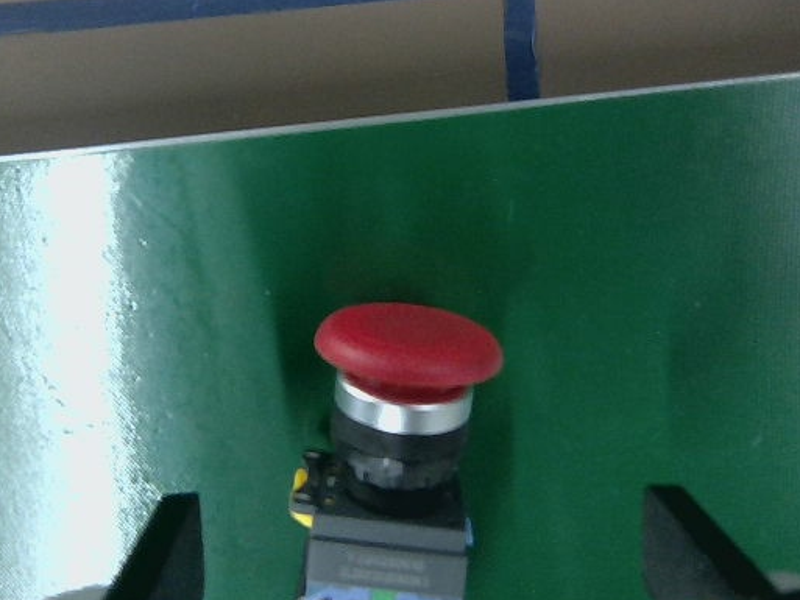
Do you know how wide the red button is in cm? 2.3 cm
